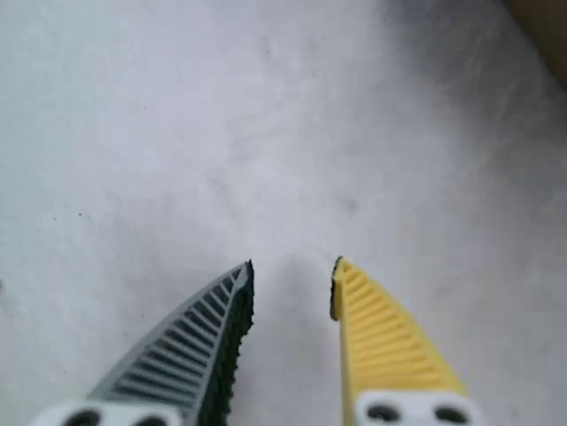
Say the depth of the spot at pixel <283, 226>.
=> The camera is 19.6 cm from the spot at pixel <283, 226>.
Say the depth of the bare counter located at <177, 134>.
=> The camera is 22.9 cm from the bare counter located at <177, 134>.
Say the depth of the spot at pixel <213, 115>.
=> The camera is 22.3 cm from the spot at pixel <213, 115>.
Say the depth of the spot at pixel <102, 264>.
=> The camera is 23.1 cm from the spot at pixel <102, 264>.
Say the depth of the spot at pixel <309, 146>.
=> The camera is 19.8 cm from the spot at pixel <309, 146>.
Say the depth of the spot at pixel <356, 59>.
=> The camera is 19.8 cm from the spot at pixel <356, 59>.
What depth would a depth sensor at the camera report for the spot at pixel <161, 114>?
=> It's roughly 23.7 cm from the lens.
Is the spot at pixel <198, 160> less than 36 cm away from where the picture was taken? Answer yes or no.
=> yes
